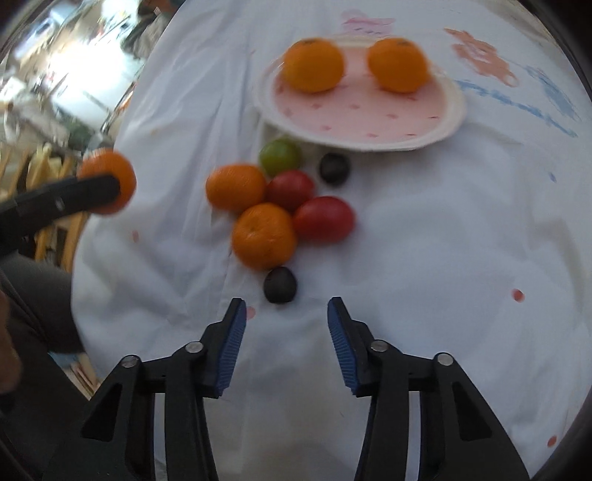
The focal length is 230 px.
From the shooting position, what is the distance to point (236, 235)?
14.3cm

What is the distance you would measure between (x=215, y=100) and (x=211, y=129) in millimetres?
48

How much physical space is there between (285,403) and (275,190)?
138 millimetres

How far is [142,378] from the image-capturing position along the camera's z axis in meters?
0.061

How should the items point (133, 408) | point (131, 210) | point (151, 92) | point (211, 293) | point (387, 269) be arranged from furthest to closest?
point (151, 92)
point (131, 210)
point (211, 293)
point (387, 269)
point (133, 408)

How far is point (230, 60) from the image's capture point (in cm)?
22.1

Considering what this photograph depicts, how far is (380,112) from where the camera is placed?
0.168 meters

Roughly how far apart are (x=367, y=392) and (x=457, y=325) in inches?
3.35

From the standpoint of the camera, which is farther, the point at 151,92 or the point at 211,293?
the point at 151,92

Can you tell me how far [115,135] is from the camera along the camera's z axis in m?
1.368

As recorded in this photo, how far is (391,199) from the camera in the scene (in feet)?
0.463

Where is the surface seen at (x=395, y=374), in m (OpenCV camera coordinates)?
(0.036, 0.043, 0.061)

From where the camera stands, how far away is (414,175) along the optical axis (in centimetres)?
13.9

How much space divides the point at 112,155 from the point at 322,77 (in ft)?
0.588

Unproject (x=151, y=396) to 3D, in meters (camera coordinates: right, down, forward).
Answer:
(-0.052, 0.058, 0.062)

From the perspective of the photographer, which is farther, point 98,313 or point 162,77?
point 162,77

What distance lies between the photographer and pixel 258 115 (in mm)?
190

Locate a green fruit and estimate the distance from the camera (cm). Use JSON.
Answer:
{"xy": [279, 155], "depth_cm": 15.7}
